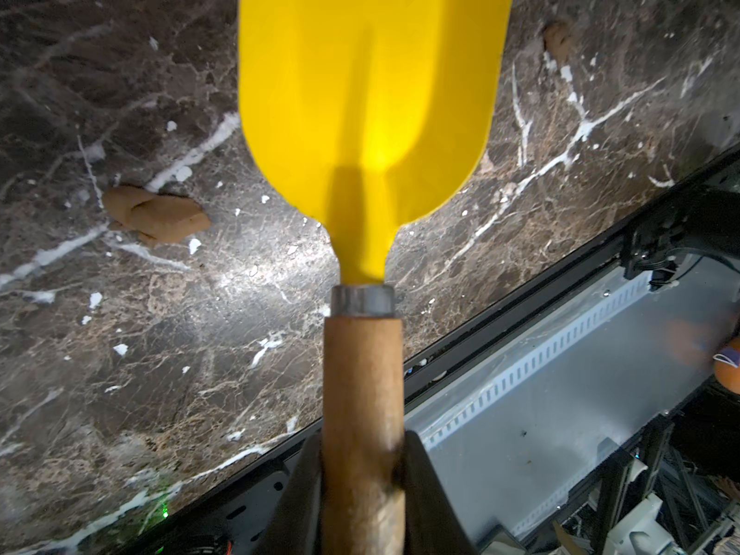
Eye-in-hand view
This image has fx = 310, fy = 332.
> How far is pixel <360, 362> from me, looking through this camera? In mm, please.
Somewhere near 76 millimeters.
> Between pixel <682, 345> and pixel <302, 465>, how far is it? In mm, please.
Straight line: 764 millimeters.
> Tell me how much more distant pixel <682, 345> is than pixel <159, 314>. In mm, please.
I'd say 409 millimeters.
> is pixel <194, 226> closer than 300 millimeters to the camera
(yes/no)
yes
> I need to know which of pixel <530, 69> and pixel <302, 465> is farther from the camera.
It's pixel <530, 69>.
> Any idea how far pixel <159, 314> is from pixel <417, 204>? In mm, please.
About 161 millimeters apart.
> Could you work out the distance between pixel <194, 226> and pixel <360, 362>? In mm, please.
132 millimeters or so.
